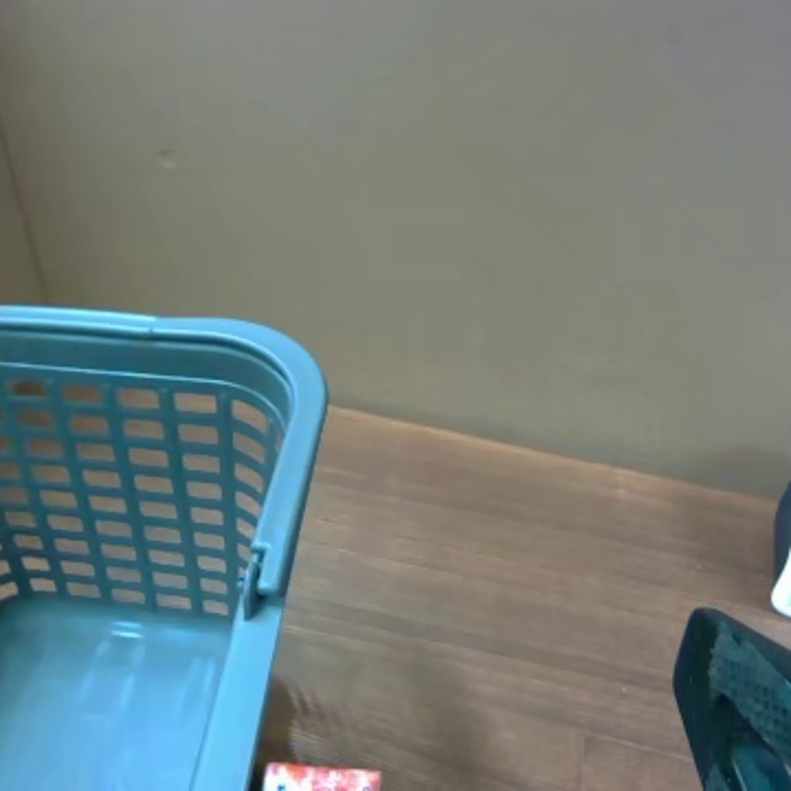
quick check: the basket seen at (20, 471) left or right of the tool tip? left
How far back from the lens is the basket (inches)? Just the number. 18.3
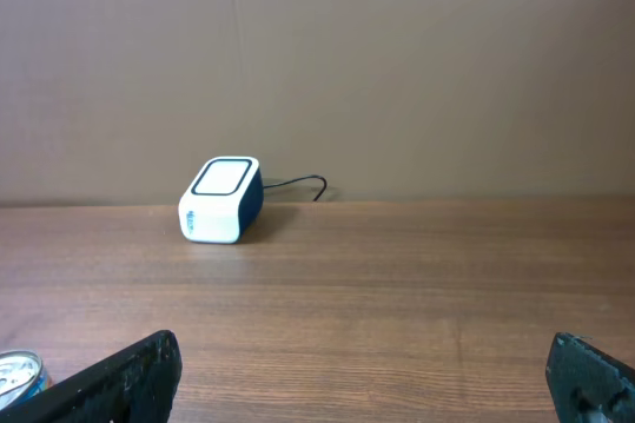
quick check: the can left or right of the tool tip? left
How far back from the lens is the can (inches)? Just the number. 11.3
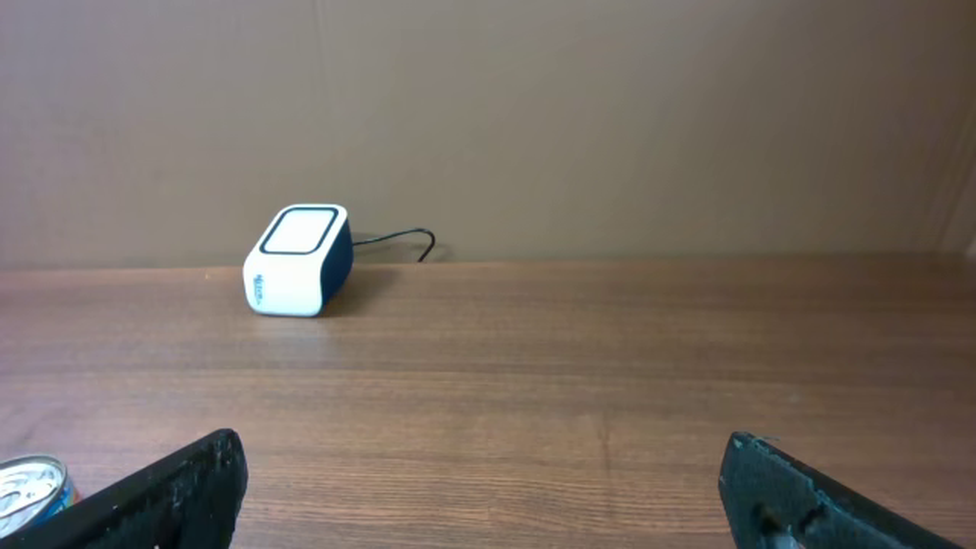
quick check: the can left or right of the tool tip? left
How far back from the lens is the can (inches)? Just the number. 11.4
